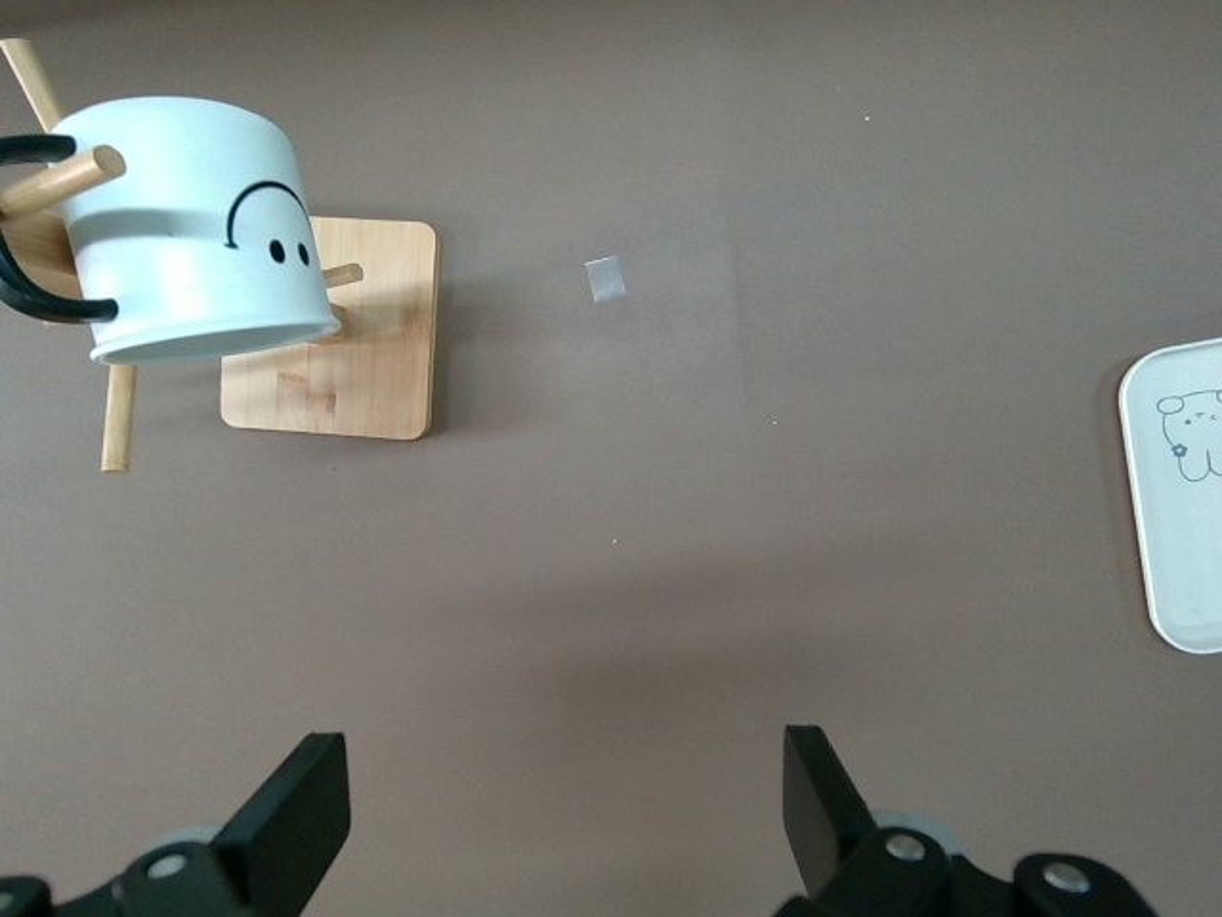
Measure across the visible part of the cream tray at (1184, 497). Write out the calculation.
Real span ~ 21.1 cm
Opposite edges: (1169, 346), (1169, 644)
Span in pixels = 644 - 346 = 298 px
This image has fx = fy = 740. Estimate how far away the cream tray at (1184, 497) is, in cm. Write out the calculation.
Depth = focal length * real span / span in pixels = 740 * 21.1 / 298 = 52.4 cm
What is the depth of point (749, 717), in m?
0.555
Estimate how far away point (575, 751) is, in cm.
56.8
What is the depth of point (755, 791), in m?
0.559
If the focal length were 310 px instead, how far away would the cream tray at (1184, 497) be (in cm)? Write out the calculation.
Depth = focal length * real span / span in pixels = 310 * 21.1 / 298 = 21.9 cm
